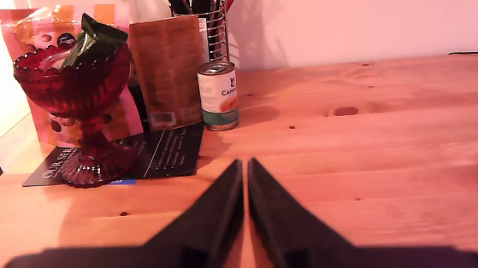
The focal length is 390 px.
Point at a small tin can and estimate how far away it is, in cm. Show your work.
Position in the image: (217, 73)
Endpoints: (215, 61), (221, 129)
Apparent span = sqrt((221 - 215)^2 + (129 - 61)^2) = 68 px
Physical span: about 9.9 cm
Depth = focal length * physical span / apparent span = 390 * 9.9 / 68 = 56.8 cm
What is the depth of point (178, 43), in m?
0.524
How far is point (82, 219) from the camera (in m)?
0.401
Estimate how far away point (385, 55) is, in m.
0.761
